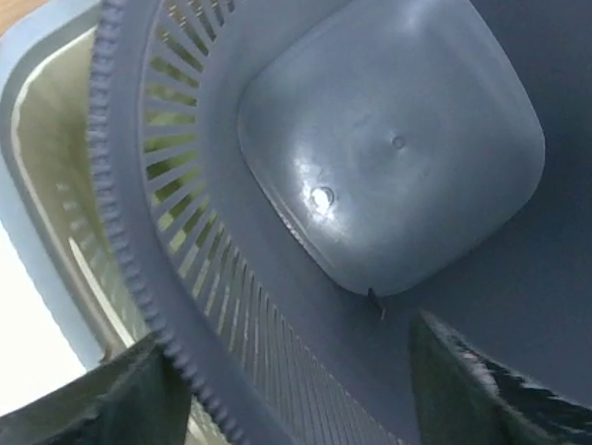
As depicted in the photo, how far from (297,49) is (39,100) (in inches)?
8.67

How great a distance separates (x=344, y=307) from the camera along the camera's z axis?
1.241 ft

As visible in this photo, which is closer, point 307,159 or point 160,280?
point 160,280

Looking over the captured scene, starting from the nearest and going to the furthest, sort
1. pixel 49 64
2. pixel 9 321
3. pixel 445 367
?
pixel 445 367 < pixel 49 64 < pixel 9 321

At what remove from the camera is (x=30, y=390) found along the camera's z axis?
391mm

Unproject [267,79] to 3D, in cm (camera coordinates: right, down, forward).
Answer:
(-1.9, -9.8, 38.7)

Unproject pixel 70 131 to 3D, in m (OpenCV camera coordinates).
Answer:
(-0.092, -0.037, 0.231)

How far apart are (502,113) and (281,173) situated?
16.5 cm

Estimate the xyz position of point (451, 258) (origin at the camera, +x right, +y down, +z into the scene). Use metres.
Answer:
(0.118, 0.028, 0.418)

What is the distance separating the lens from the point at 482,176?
41.0 cm

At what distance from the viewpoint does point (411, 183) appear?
1.348 ft

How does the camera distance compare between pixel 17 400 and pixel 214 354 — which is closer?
pixel 214 354

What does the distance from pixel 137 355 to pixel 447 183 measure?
0.341m

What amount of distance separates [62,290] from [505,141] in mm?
325

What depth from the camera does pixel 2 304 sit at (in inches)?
15.11

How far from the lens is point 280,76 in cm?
38.8

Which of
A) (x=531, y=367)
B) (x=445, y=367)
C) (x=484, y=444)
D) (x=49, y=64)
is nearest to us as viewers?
(x=484, y=444)

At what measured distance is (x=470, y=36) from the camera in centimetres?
39.1

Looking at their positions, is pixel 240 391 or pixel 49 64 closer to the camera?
pixel 240 391

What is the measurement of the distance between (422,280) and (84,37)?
29.9 cm

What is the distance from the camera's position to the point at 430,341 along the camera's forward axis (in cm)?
11.4

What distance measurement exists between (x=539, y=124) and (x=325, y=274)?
7.44 inches

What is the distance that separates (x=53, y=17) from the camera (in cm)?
18.9
